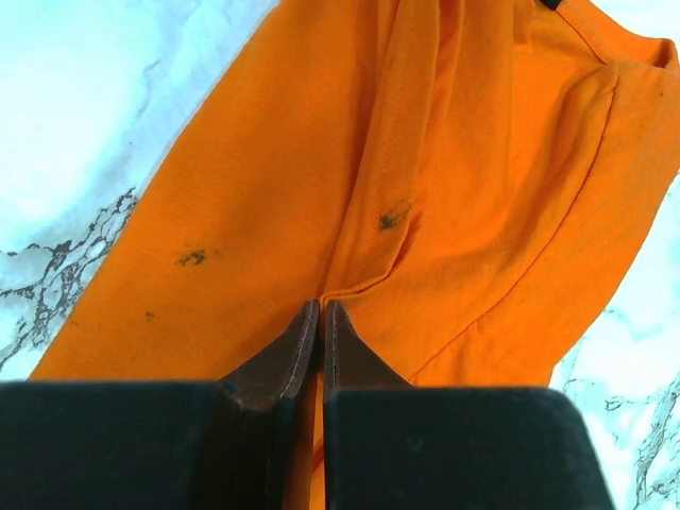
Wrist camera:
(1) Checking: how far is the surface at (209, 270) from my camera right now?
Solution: About 15.7 cm.
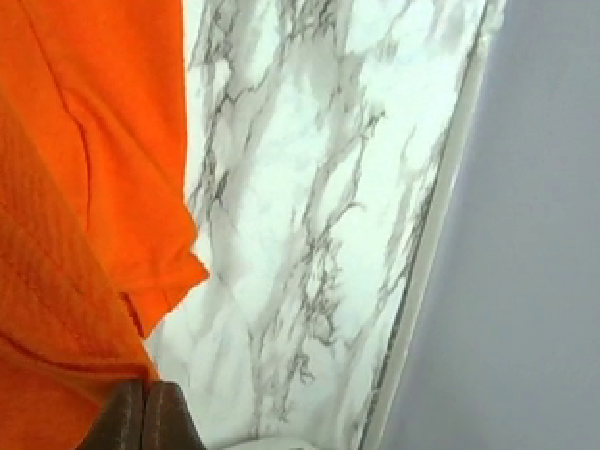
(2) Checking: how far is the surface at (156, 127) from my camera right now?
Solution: About 29.3 cm.
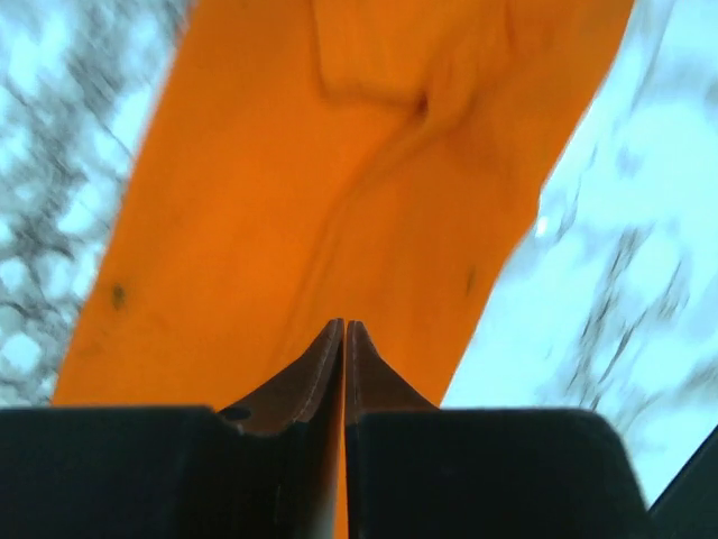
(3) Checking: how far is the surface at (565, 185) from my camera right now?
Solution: About 23.5 cm.
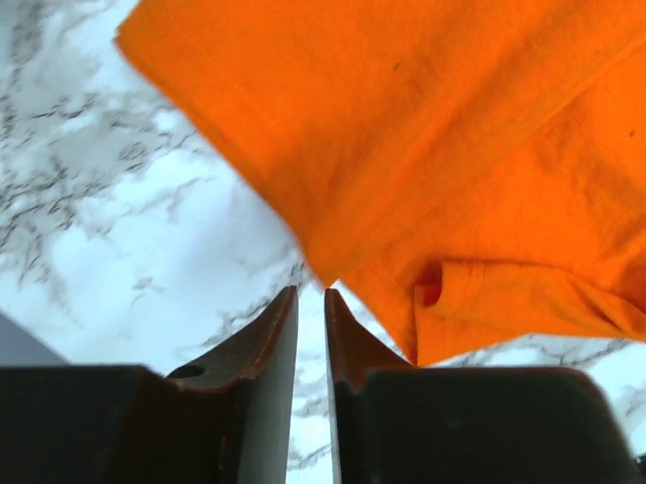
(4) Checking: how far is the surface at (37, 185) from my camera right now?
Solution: About 19.5 cm.
